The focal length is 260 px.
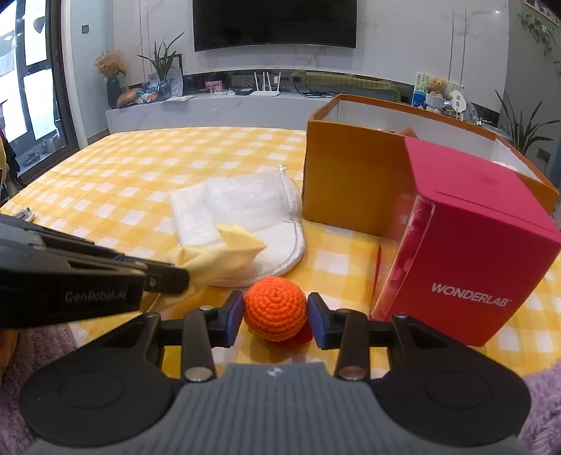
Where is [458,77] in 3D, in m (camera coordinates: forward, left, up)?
(1.205, -1.224, 1.088)

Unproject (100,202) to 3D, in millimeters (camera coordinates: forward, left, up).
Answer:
(332, 267, 56)

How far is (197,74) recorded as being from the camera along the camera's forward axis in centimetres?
174.4

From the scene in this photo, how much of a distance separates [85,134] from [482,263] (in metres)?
2.876

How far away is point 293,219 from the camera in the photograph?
0.921ft

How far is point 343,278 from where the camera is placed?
0.219 metres

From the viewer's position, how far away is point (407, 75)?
134.4 cm

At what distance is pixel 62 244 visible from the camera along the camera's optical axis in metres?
0.124

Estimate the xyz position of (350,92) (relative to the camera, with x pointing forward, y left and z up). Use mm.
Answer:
(1570, -510, 1015)

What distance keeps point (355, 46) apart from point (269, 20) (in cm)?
58.3

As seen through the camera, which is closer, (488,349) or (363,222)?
(488,349)

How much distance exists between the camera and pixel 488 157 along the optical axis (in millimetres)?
313

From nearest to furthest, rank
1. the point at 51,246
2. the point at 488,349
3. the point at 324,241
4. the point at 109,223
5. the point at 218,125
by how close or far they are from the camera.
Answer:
the point at 51,246, the point at 488,349, the point at 324,241, the point at 109,223, the point at 218,125

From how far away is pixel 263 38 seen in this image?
4.539ft

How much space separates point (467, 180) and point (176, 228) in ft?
0.834

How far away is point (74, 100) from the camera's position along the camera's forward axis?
164.8 cm

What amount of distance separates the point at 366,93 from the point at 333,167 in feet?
5.567

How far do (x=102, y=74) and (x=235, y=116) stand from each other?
143.2 centimetres

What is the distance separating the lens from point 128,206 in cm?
31.6

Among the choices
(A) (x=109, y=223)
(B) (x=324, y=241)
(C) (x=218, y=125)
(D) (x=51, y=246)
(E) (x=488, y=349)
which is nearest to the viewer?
(D) (x=51, y=246)

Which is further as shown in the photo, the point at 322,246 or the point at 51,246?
the point at 322,246

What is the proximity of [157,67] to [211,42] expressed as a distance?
1.640 feet

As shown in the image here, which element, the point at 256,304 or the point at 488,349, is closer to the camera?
the point at 256,304
